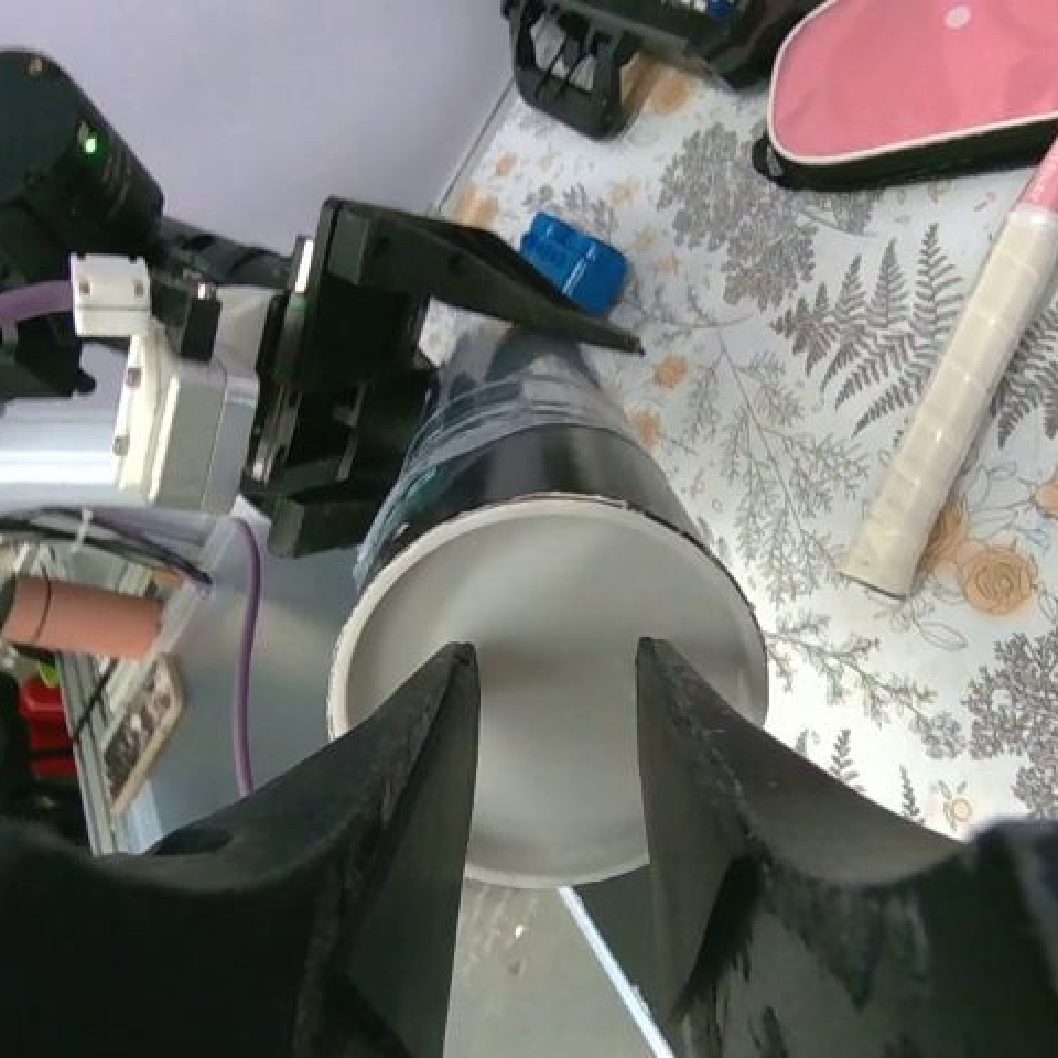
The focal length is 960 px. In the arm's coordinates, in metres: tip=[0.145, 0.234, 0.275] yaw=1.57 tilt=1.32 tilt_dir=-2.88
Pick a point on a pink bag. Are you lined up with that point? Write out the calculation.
Pink bag: at (924, 87)
Going straight down, the gripper lands at: (568, 659)
Gap right in the image ~ -0.018 m, after correcting for the viewing angle (in raw pixels, the point is right of the landing spot)
Gap up in the image ~ 0.302 m
Image right, in the arm's axes = (cos(yaw), sin(yaw)) = (cos(1.57), sin(1.57)) = (0.001, 1.000)
Image up, in the arm's axes = (-sin(yaw), cos(yaw)) = (-1.000, 0.001)
Move = gap right * image right + gap up * image up = -0.018 * (0.001, 1.000) + 0.302 * (-1.000, 0.001) = (-0.302, -0.018) m
Target = tip + move = (0.145, 0.234) + (-0.302, -0.018) = (-0.157, 0.216) m
Length of the move = sqrt((-0.302)**2 + (-0.018)**2) = 0.303 m
Lined up (within 0.02 m)? 0.303 >= 0.02, so no
